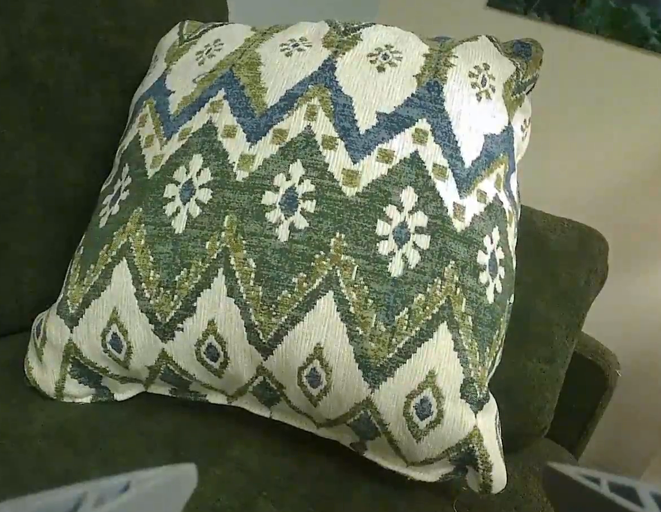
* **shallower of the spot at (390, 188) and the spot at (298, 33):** the spot at (390, 188)
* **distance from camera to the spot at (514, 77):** 44.8 cm
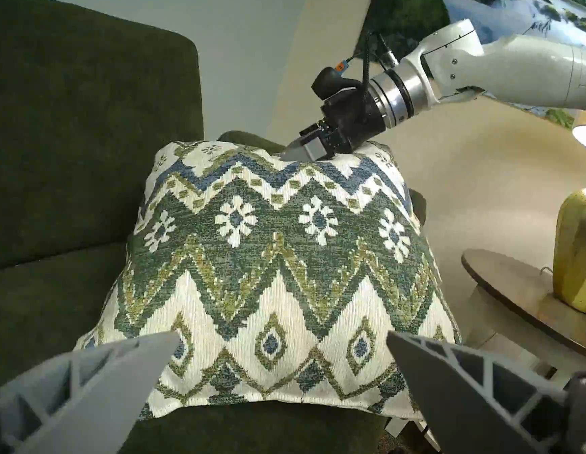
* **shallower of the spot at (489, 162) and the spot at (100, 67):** the spot at (100, 67)
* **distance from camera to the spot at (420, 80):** 42.9 cm
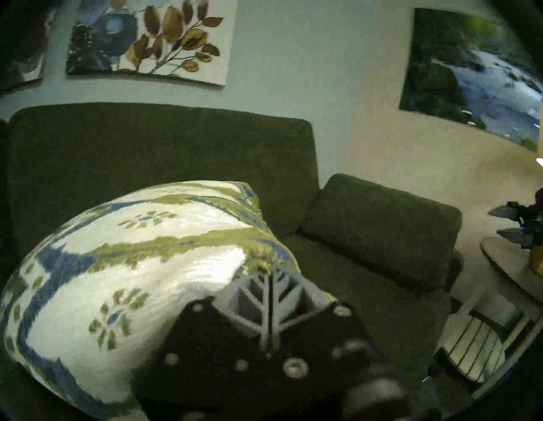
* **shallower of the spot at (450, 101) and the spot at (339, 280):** the spot at (339, 280)
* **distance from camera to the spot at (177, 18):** 60.0 cm
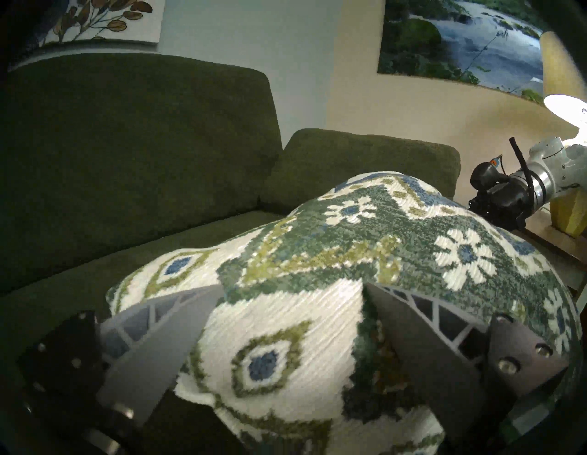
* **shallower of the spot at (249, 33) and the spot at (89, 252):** the spot at (89, 252)
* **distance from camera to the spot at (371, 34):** 123.3 cm
